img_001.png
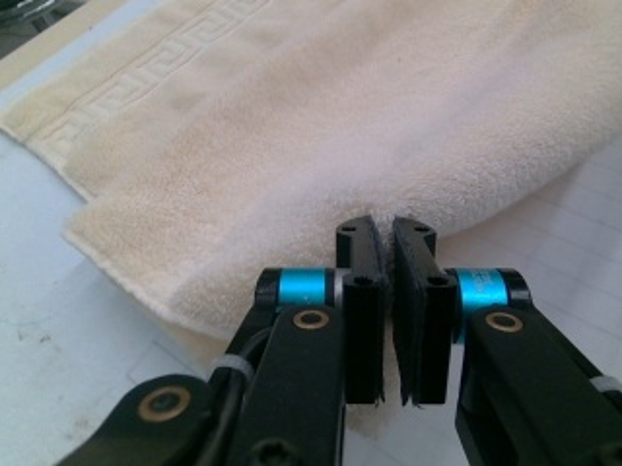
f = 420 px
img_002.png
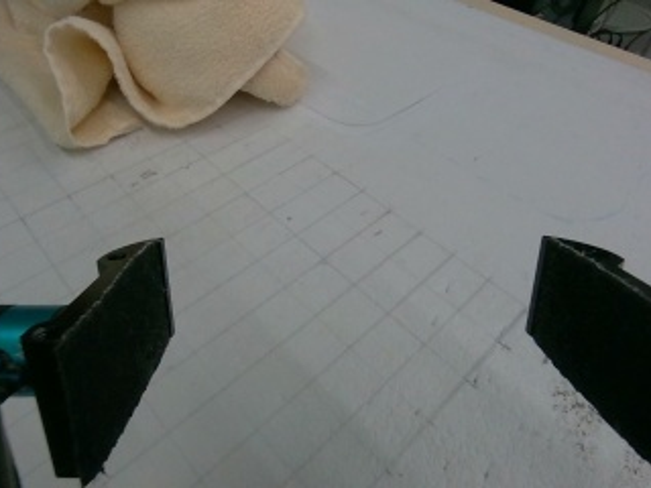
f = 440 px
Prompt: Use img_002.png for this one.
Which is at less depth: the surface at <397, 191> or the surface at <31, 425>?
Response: the surface at <31, 425>

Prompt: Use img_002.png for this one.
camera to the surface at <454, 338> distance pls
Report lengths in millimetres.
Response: ~185mm

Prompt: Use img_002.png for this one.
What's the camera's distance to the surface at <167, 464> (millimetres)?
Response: ~144mm

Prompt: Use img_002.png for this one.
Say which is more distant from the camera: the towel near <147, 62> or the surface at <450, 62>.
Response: the surface at <450, 62>

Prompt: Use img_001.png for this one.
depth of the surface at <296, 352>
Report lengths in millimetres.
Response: ~64mm

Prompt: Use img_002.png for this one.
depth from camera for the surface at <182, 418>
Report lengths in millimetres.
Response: ~154mm

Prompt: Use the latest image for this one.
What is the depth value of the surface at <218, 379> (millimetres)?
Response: ~164mm

